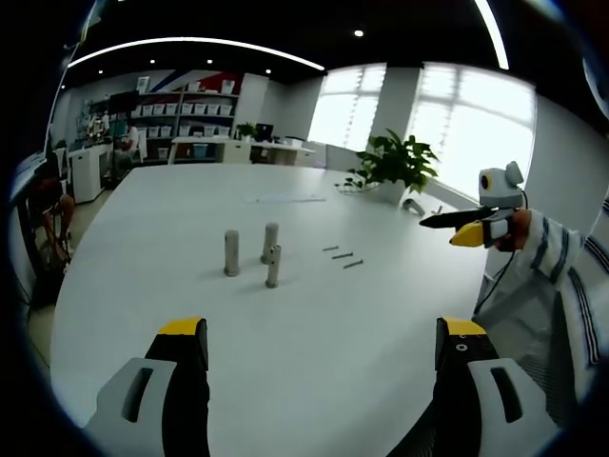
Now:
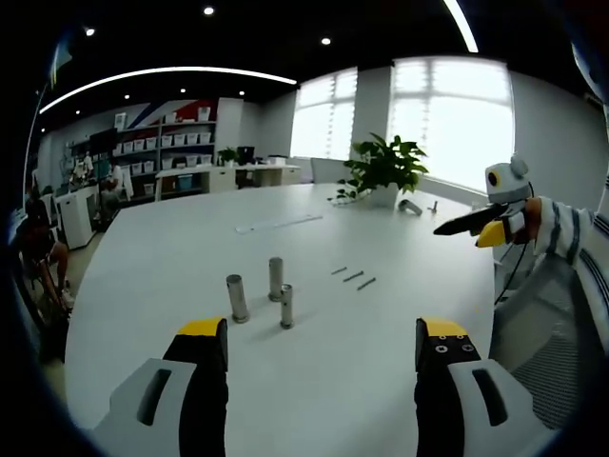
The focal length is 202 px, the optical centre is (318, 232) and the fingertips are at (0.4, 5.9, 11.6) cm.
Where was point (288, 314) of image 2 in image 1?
[274, 275]
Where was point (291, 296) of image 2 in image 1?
[279, 258]
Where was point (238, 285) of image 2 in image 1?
[235, 240]
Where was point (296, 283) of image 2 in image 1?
[287, 251]
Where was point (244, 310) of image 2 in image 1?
[235, 266]
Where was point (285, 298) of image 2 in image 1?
[273, 258]
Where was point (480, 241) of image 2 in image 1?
[455, 238]
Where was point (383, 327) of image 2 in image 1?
[362, 304]
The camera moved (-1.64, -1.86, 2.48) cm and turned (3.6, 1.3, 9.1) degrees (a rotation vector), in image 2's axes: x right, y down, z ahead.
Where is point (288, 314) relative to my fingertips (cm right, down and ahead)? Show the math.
Same point in image 1: (274, 275)
Lens distortion: too large to triangulate
Depth ≈ 22.8 cm
Right of the camera ≈ -3.6 cm
Down from the camera ≈ 9.9 cm
From the fingertips = (right, down, depth) - fingertips = (-3.6, 9.9, 22.8) - (0.4, 5.9, 11.6) = (-4.0, 4.0, 11.2) cm
Between the fingers? no
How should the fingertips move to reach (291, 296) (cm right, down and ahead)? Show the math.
Same point in image 1: (279, 258)
Lens distortion: too large to triangulate
Depth ≈ 22.1 cm
Right of the camera ≈ -3.0 cm
Down from the camera ≈ 7.3 cm
From the fingertips = (right, down, depth) - fingertips = (-3.0, 7.3, 22.1) - (0.4, 5.9, 11.6) = (-3.4, 1.4, 10.5) cm
Between the fingers? no
